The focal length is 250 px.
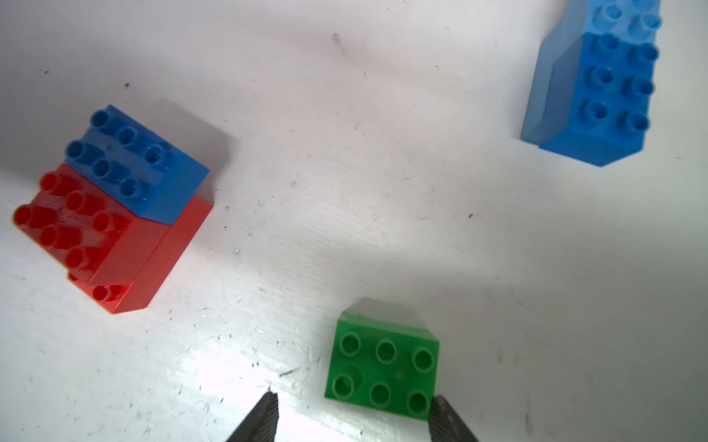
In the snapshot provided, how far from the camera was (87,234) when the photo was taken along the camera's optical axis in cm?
9.5

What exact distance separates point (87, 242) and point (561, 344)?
0.21 metres

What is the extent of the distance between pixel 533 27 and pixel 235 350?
0.22 meters

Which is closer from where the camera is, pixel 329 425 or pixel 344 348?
pixel 344 348

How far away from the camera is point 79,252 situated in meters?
0.09

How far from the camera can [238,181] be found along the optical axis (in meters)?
0.13

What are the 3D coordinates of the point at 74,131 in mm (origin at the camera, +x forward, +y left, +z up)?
(137, 155, 46)

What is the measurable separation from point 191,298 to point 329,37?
149mm

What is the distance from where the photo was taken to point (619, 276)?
12.3 centimetres

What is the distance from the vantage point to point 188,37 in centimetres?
13.6

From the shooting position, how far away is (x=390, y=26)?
5.17 inches

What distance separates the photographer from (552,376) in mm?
123

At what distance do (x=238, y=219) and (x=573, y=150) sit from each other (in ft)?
0.55

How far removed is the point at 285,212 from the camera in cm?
13.1

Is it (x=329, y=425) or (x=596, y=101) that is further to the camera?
(x=329, y=425)

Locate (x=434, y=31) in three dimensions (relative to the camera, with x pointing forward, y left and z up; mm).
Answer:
(130, -42, 93)

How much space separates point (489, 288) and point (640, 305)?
2.90 inches

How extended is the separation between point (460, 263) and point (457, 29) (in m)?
0.11

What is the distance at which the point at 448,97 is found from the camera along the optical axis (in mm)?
129

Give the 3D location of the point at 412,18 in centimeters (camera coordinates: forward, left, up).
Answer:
(13.1, -3.1, 9.9)
